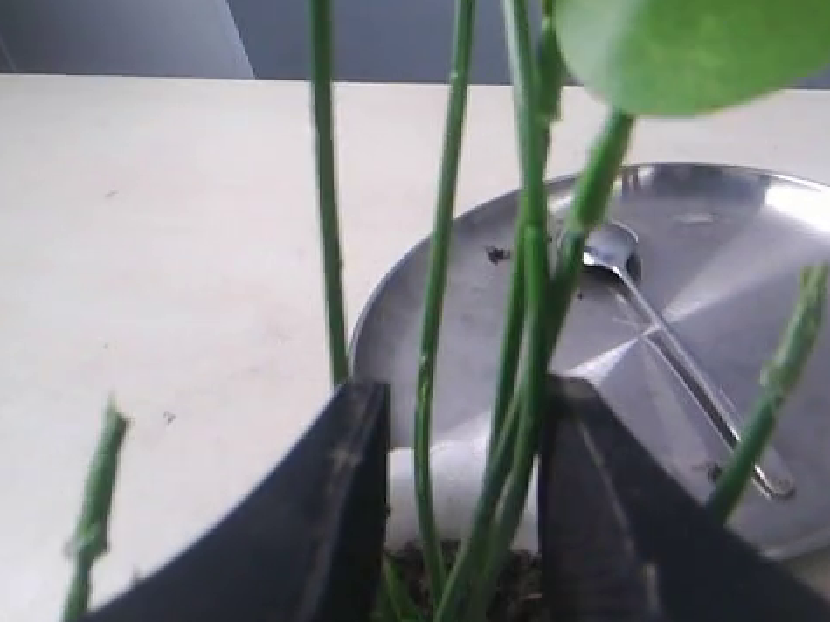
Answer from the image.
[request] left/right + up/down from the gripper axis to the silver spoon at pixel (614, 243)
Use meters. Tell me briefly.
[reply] You'd move 0.078 m to the right and 0.099 m down.
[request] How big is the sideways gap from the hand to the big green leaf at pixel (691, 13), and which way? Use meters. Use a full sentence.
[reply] In the left-right direction, the big green leaf at pixel (691, 13) is displaced from the claw by 0.024 m to the right.
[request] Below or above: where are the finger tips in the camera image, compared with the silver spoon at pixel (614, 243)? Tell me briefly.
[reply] In the camera image, the finger tips are below the silver spoon at pixel (614, 243).
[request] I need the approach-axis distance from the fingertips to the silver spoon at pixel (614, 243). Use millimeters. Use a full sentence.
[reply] The approach depth from the fingertips to the silver spoon at pixel (614, 243) is about 304 mm.
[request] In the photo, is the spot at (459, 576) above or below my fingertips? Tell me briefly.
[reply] The spot at (459, 576) appears below the fingertips in the photo.
